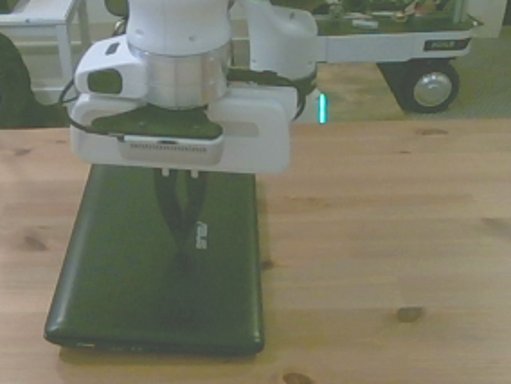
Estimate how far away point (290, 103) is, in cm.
60.6
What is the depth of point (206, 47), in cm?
55.5
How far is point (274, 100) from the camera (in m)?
0.596
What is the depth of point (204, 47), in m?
0.555
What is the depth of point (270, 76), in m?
0.593
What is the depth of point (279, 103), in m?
0.597
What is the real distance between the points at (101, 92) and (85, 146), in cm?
6.9
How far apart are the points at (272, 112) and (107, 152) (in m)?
0.155
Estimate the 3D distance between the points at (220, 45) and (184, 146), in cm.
10.2
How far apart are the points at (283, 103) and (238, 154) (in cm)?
6.0
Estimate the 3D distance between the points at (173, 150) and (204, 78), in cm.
8.7
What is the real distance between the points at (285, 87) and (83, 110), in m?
0.175
